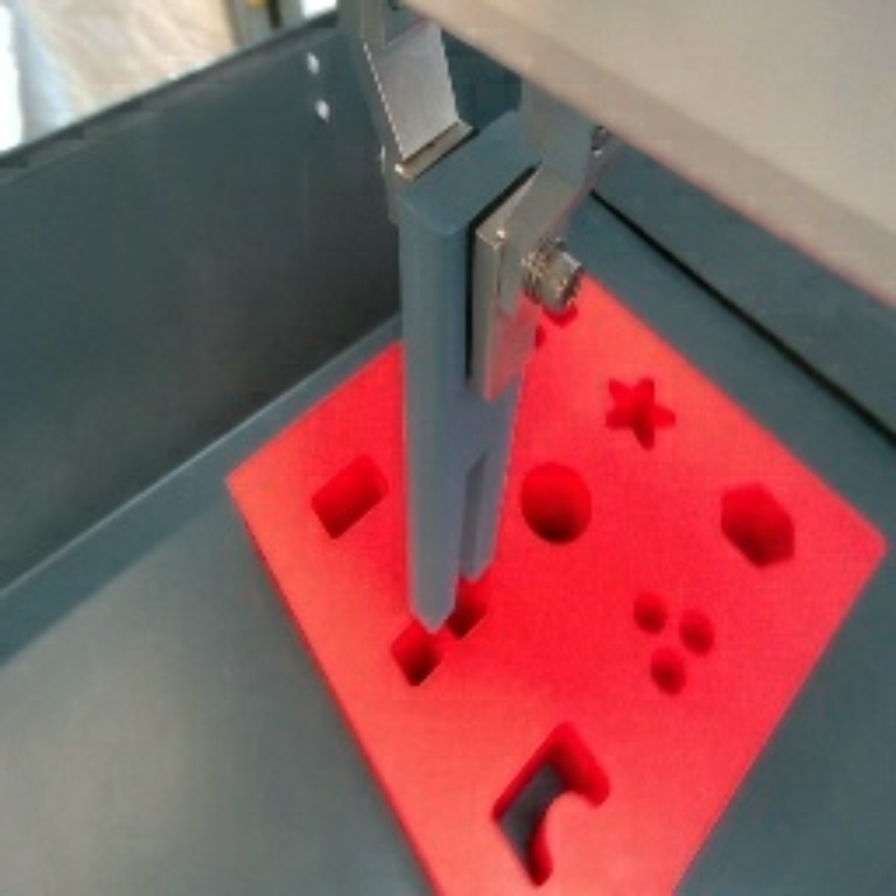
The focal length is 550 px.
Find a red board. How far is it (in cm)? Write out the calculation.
Position in the image: (663, 582)
Edges: (376, 770), (713, 386)
Size in pixels = sqrt((713 - 376)**2 + (770 - 386)**2) = 511 px
Real size ~ 22.8 cm
Distance from the camera = focal length * real size / size in pixels = 550 * 22.8 / 511 = 24.5 cm
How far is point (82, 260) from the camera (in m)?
0.272
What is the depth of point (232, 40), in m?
0.353
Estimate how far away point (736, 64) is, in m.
0.064
